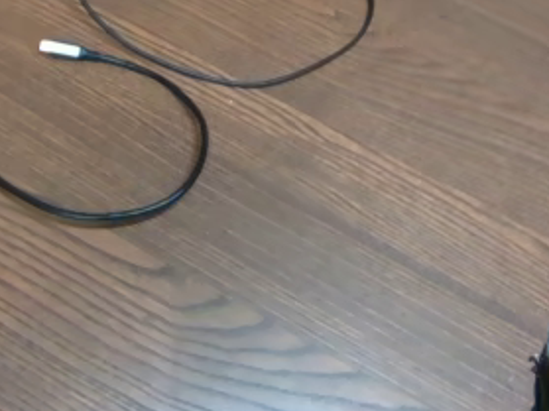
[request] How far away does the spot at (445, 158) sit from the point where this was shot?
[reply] 50.0 centimeters
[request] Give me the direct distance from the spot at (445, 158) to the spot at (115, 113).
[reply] 25.2 centimeters
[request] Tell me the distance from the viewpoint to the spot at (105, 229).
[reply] 40.1 centimeters
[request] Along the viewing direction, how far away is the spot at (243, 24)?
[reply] 51.6 centimeters
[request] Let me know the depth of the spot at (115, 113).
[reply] 44.3 centimeters
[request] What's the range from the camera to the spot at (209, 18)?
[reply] 51.0 centimeters
